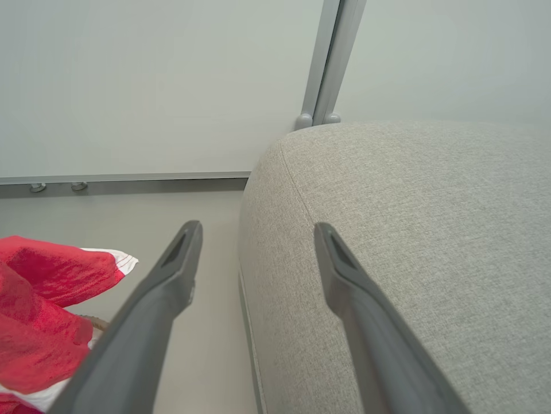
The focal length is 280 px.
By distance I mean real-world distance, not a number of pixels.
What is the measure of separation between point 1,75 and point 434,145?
0.716m

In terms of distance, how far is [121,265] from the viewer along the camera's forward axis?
289 mm

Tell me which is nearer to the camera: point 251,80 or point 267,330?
point 267,330

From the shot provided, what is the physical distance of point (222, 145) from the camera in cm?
66.4

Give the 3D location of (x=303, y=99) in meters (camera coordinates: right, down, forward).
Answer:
(0.063, -0.238, 0.634)

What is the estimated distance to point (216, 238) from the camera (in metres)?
0.649

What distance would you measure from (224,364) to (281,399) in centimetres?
24.5

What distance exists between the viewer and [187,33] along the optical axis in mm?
491

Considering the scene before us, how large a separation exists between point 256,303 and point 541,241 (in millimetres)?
266

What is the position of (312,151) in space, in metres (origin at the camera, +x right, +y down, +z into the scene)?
(0.043, -0.065, 0.335)

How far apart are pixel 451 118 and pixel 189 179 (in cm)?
69.1

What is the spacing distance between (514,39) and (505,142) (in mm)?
472

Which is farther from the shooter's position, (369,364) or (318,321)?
(318,321)

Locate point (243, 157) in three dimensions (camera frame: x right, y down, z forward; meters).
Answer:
(-0.081, -0.122, 0.700)

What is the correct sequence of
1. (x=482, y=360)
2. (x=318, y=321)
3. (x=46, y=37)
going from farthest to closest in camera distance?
(x=46, y=37)
(x=318, y=321)
(x=482, y=360)

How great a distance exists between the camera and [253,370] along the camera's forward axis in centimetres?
45.8

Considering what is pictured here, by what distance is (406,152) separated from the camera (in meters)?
0.324

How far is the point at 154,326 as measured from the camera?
0.067m

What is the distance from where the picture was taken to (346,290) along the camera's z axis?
0.081 m

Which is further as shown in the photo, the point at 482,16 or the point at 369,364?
the point at 482,16

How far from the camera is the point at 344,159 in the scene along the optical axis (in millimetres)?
316

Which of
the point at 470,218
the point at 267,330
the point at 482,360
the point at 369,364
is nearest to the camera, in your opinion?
the point at 369,364

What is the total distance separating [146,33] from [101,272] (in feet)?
1.420
